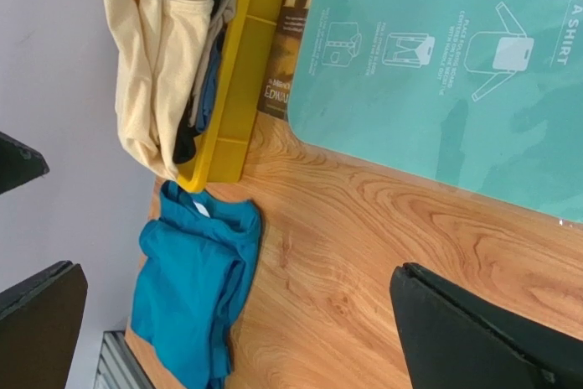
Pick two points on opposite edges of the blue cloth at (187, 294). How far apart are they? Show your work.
Actual span ≈ 20.7 cm
Opposite edges: (169, 371), (211, 196)
Apparent span = sqrt((211 - 169)^2 + (371 - 196)^2) = 180 px
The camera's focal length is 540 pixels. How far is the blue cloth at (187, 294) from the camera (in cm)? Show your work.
Depth = focal length * actual span / apparent span = 540 * 20.7 / 180 = 62.1 cm
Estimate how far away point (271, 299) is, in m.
0.54
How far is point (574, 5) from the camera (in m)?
0.29
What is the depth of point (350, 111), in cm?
43.6
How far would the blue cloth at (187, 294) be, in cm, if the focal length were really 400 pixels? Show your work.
Depth = focal length * actual span / apparent span = 400 * 20.7 / 180 = 46.0 cm
